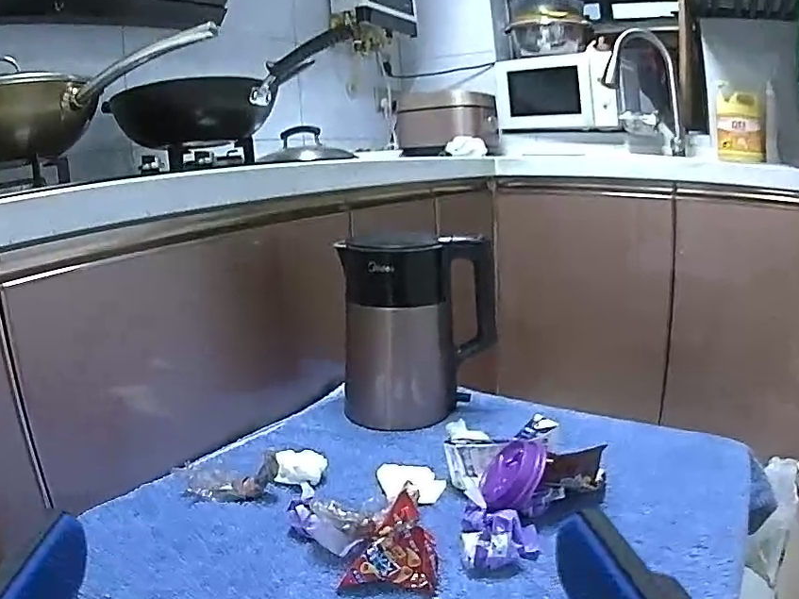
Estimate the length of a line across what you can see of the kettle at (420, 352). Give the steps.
Real size ≈ 24.5 cm
Edges: (414, 235), (424, 426)
Size in the image = √((424 - 414)² + (426 - 235)²) = 191 px
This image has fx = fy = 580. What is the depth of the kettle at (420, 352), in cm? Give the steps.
Depth = focal length × real size / size in the image = 580 × 24.5 / 191 = 74.4 cm
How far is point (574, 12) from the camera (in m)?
1.525
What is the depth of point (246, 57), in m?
1.409
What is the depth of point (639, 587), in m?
0.081
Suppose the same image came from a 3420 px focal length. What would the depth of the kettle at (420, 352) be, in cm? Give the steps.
Depth = focal length × real size / size in the image = 3420 × 24.5 / 191 = 438.7 cm
